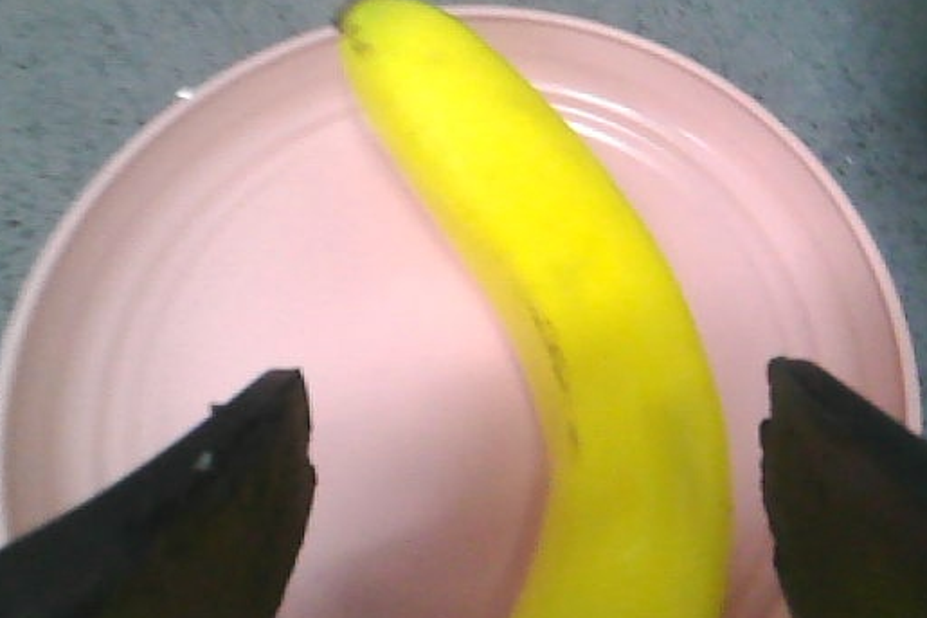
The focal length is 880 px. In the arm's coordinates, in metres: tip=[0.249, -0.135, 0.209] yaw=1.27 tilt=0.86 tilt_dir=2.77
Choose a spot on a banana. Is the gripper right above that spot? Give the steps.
Banana: pixel (620, 599)
Going straight down, the gripper lands at: (484, 564)
Offset right in the picture ≈ 0.021 m
Offset up in the picture ≈ -0.010 m
Picture right, in the arm's axes = (cos(yaw), sin(yaw)) = (cos(1.27), sin(1.27)) = (0.296, 0.955)
Picture up, in the arm's axes = (-sin(yaw), cos(yaw)) = (-0.955, 0.296)
Move = offset right × picture right + offset up × picture up = 0.021 × (0.296, 0.955) + (-0.010) × (-0.955, 0.296) = (0.016, 0.017) m
Target = tip + move = (0.249, -0.135) + (0.016, 0.017) = (0.265, -0.118) m
Distance to move = √(0.016² + 0.017²) = 0.023 m
Lined up (within 0.02 m)? 0.023 ≥ 0.02, so no
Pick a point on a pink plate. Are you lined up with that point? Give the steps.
Pink plate: pixel (249, 238)
Going straight down, the gripper lands at: (484, 564)
Offset right in the picture ≈ -0.065 m
Offset up in the picture ≈ 0.076 m
Picture right, in the arm's axes = (cos(yaw), sin(yaw)) = (cos(1.27), sin(1.27)) = (0.296, 0.955)
Picture up, in the arm's axes = (-sin(yaw), cos(yaw)) = (-0.955, 0.296)
Move = offset right × picture right + offset up × picture up = -0.065 × (0.296, 0.955) + 0.076 × (-0.955, 0.296) = (-0.092, -0.040) m
Target = tip + move = (0.249, -0.135) + (-0.092, -0.040) = (0.157, -0.175) m
Distance to move = √((-0.092)² + (-0.040)²) = 0.100 m
Lined up (within 0.02 m)? 0.100 ≥ 0.02, so no
